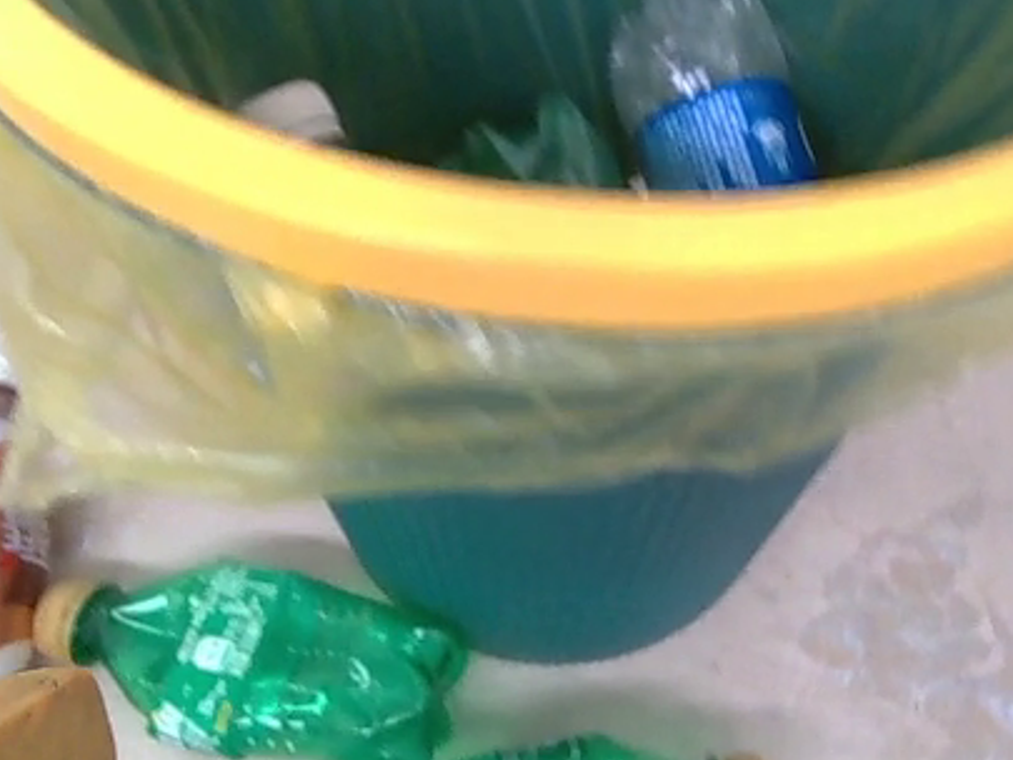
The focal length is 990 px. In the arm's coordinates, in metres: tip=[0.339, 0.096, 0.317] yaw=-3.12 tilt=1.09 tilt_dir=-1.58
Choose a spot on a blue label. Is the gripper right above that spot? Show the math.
Blue label: pixel (711, 96)
Where the gripper would land: below the picture
Error right in the picture: about 0.042 m
Error up in the picture: about 0.229 m
Picture right, in the arm's axes = (cos(yaw), sin(yaw)) = (cos(-3.12), sin(-3.12)) = (-1.000, -0.022)
Picture up, in the arm's axes = (-sin(yaw), cos(yaw)) = (0.022, -1.000)
Move = error right * picture right + error up * picture up = 0.042 * (-1.000, -0.022) + 0.229 * (0.022, -1.000) = (-0.037, -0.230) m
Goal = tip + move = (0.339, 0.096) + (-0.037, -0.230) = (0.302, -0.134) m
Length of the move = sqrt((-0.037)^2 + (-0.230)^2) = 0.233 m
Lined up (within 0.02 m)? 0.233 >= 0.02, so no
